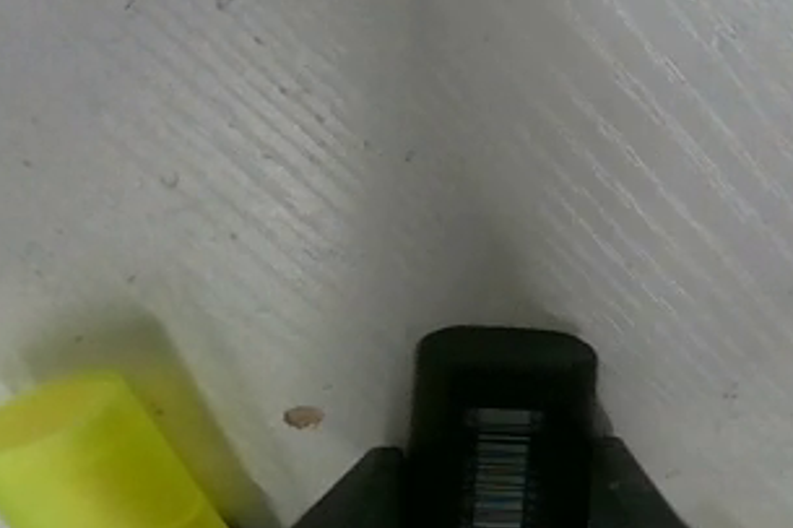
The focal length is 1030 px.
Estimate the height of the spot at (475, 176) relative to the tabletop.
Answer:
About 0 cm
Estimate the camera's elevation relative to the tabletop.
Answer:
About 12 cm
